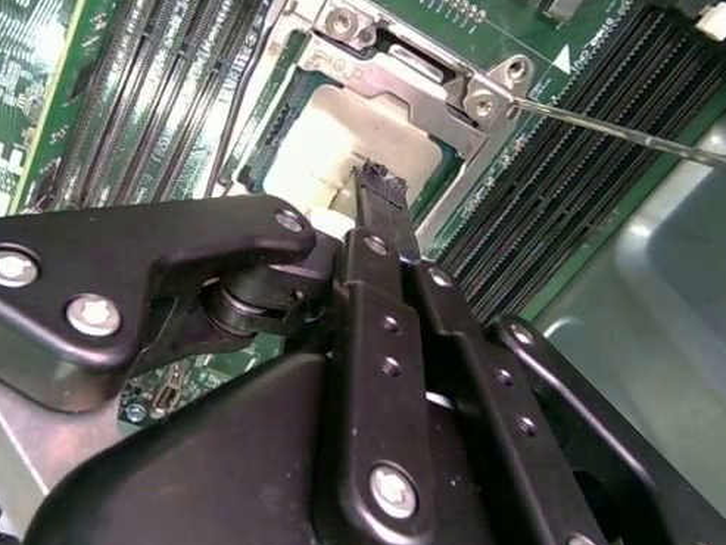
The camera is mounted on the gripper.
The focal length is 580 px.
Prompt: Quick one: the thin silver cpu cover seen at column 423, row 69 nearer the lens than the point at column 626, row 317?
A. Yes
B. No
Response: A

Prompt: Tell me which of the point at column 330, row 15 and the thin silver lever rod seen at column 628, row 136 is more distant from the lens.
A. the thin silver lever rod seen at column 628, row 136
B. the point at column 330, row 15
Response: B

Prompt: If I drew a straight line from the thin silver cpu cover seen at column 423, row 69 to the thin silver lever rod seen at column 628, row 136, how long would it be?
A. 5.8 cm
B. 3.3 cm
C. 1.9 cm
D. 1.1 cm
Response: A

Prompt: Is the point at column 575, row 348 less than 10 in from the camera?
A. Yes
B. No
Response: A

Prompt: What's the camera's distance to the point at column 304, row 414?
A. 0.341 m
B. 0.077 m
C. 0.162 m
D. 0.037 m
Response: B

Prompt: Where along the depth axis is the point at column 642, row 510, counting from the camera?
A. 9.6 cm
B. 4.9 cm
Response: A

